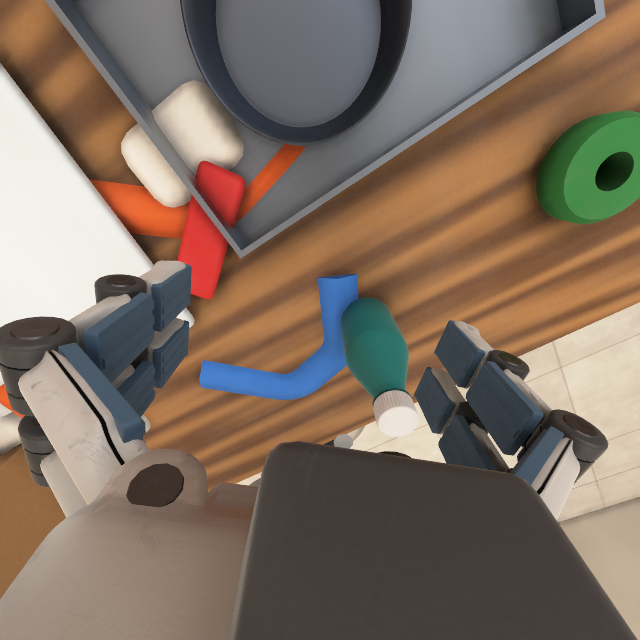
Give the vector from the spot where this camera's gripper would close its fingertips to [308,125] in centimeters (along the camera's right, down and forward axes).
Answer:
(-0.7, -16.4, 9.3)

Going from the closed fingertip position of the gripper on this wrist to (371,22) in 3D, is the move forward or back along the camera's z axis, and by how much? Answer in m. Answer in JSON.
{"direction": "forward", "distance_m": 0.065}

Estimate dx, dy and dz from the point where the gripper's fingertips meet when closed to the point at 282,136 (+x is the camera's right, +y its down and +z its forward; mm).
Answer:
(-26, -144, 76)

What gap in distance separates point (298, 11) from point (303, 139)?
0.082 meters

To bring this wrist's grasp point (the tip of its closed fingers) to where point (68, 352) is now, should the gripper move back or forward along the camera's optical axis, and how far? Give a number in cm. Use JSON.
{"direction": "back", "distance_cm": 8.0}

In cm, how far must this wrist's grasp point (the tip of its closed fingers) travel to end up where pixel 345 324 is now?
15.1

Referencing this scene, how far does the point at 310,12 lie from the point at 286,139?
0.085m

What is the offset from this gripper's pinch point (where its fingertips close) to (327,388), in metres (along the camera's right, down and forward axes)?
(0.011, 0.077, 0.228)

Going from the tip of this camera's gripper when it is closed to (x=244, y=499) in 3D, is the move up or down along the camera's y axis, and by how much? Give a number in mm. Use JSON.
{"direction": "down", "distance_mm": 22}

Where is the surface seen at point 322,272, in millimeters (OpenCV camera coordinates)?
(3, -48, 309)

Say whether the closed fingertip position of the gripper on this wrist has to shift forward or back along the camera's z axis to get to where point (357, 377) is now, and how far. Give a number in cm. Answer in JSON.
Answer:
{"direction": "forward", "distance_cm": 10.2}

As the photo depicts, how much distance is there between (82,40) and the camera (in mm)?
198

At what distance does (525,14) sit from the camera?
218 mm

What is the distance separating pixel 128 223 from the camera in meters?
0.279

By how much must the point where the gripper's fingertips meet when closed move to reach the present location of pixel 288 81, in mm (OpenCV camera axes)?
(-22, -188, 80)

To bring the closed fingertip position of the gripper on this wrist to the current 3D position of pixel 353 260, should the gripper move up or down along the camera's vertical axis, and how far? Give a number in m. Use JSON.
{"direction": "up", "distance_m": 0.068}

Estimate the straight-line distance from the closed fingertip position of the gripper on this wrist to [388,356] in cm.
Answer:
10.5

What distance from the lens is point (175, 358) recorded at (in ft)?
0.442

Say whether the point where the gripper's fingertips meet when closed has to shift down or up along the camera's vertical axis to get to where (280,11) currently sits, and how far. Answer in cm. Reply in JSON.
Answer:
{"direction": "up", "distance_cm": 22.3}

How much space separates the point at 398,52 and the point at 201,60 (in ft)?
0.429
